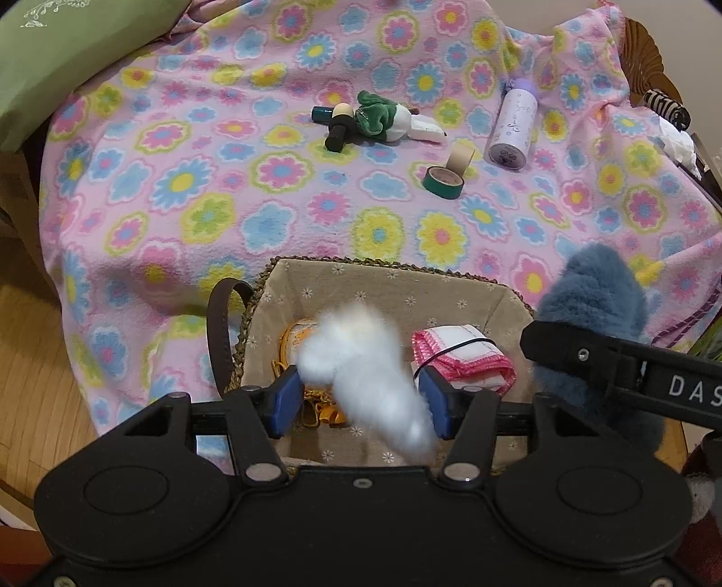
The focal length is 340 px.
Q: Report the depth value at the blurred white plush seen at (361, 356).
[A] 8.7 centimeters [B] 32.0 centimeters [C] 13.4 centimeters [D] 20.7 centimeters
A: [C] 13.4 centimeters
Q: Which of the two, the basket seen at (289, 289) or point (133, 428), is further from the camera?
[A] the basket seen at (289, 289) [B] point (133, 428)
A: [A] the basket seen at (289, 289)
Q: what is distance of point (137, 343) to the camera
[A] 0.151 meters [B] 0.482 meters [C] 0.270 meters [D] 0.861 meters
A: [C] 0.270 meters
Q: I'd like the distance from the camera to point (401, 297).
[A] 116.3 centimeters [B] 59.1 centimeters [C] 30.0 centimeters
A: [C] 30.0 centimeters
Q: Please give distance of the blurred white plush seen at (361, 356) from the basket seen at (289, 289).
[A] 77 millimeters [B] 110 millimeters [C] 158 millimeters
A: [C] 158 millimeters
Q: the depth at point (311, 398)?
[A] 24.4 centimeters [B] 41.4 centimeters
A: [A] 24.4 centimeters
